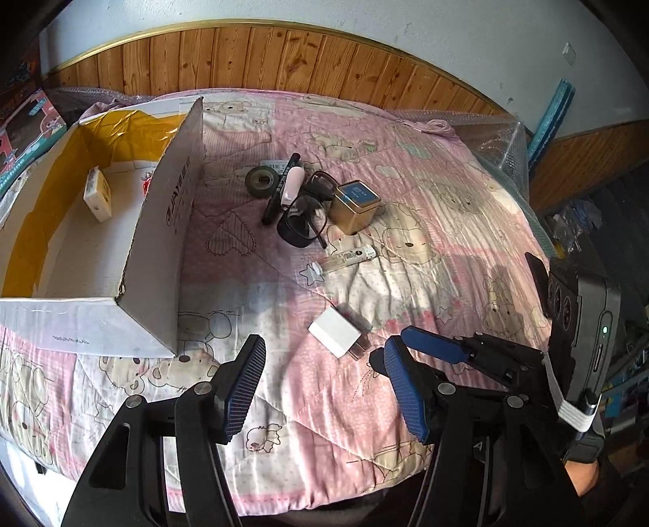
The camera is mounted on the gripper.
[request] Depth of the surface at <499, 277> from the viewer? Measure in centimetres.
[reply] Close to 37.8 centimetres.
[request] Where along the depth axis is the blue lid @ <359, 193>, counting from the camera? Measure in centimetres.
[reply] Looks like 31.1 centimetres.
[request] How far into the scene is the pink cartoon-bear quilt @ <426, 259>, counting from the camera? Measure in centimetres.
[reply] Maybe 34.1 centimetres.
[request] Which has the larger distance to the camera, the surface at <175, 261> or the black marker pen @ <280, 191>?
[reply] The black marker pen @ <280, 191> is the farther one.
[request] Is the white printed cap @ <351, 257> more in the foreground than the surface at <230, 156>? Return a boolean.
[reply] true
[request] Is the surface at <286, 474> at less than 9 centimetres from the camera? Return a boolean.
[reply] false
